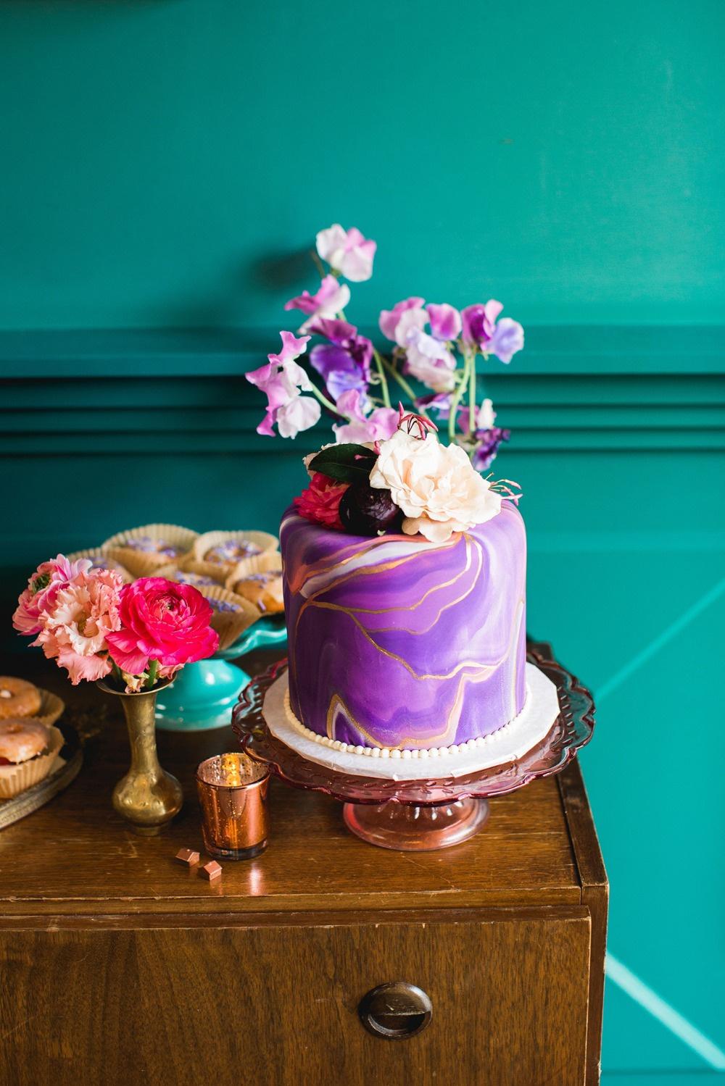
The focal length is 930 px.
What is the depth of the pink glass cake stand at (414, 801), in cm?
87.5
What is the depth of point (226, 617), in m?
1.053
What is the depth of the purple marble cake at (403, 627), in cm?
79.6
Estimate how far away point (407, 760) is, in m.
0.824
